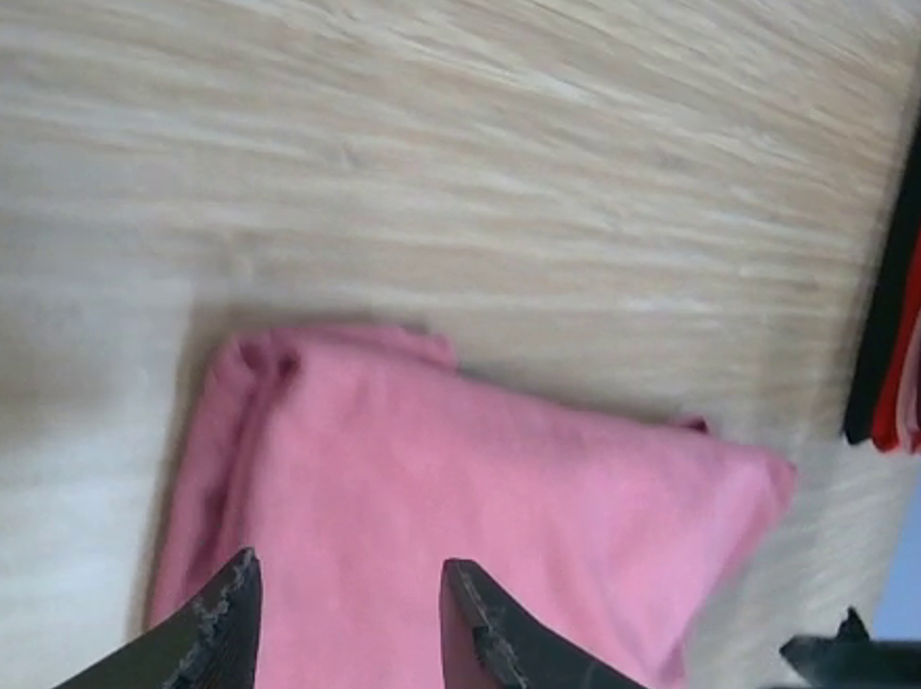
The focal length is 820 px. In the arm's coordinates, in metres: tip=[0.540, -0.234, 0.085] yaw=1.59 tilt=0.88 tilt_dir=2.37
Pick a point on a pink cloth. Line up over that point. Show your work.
Pink cloth: at (345, 456)
Where the gripper would land: (197, 489)
Offset right in the image: about 0.031 m
Offset up in the image: about 0.006 m
Image right, in the arm's axes = (cos(yaw), sin(yaw)) = (cos(1.59), sin(1.59)) = (-0.019, 1.000)
Image up, in the arm's axes = (-sin(yaw), cos(yaw)) = (-1.000, -0.019)
Move = offset right * image right + offset up * image up = 0.031 * (-0.019, 1.000) + 0.006 * (-1.000, -0.019) = (-0.007, 0.031) m
New position = tip + move = (0.540, -0.234) + (-0.007, 0.031) = (0.533, -0.203) m
Distance to move = sqrt((-0.007)^2 + 0.031^2) = 0.032 m
Lined up before moving (within 0.02 m)? 0.032 >= 0.02, so no
